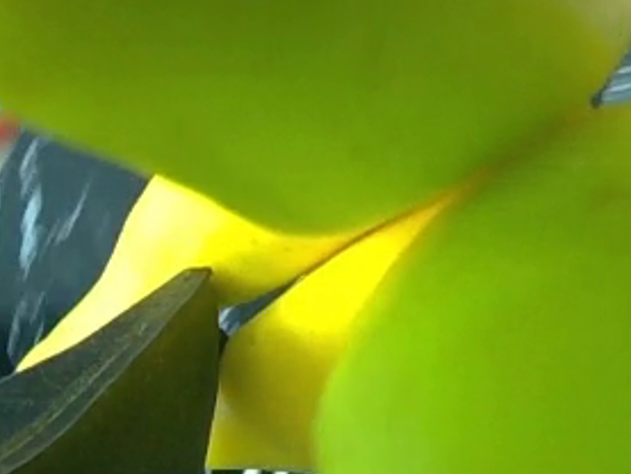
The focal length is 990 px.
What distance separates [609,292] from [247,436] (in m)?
0.07

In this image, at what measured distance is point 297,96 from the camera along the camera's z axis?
8.7 centimetres

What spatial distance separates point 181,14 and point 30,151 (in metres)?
0.43

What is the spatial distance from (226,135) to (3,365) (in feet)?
1.50

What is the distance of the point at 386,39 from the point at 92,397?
0.141ft

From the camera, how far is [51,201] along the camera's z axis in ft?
1.59

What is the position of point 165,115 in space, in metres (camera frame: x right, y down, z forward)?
(-0.013, -0.011, 0.087)

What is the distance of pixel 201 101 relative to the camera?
8.6 centimetres

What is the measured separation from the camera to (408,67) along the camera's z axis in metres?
0.09

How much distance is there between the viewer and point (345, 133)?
0.09 meters

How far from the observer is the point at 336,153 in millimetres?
93

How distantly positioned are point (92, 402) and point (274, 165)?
0.03 meters

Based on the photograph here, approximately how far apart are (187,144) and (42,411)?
0.03 meters

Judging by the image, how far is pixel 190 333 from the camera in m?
0.12

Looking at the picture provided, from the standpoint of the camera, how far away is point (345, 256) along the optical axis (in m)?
0.11

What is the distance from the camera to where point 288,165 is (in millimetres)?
94

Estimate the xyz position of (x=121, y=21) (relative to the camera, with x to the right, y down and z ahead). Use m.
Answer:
(-0.015, -0.017, 0.079)

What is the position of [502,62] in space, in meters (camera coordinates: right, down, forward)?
(0.018, -0.016, 0.091)
